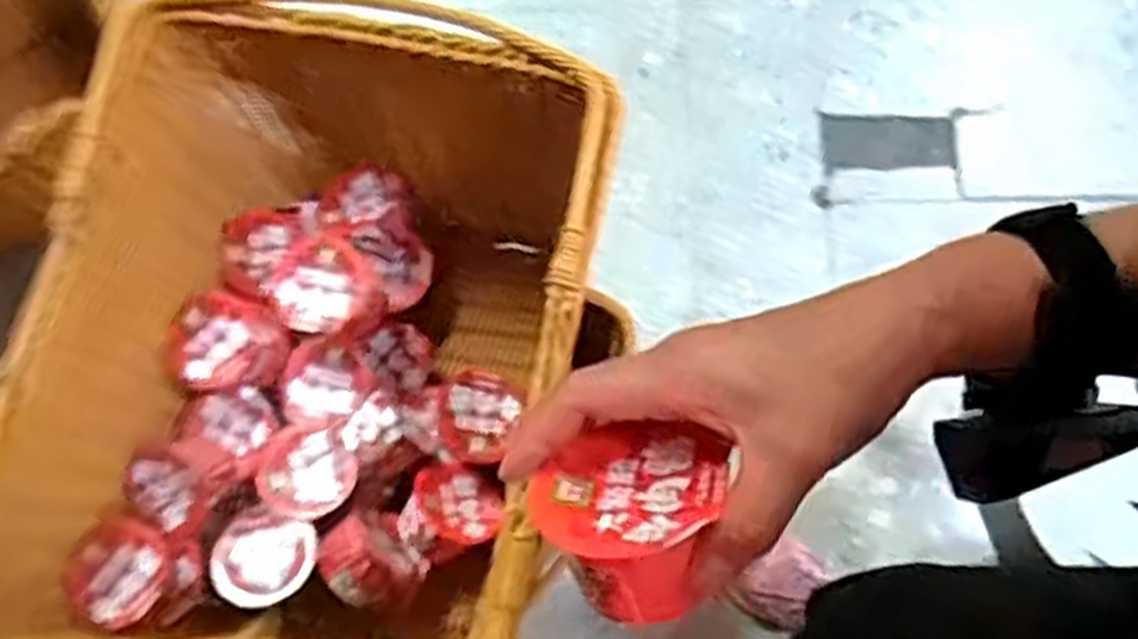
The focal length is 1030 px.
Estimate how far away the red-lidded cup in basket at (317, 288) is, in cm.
75.7
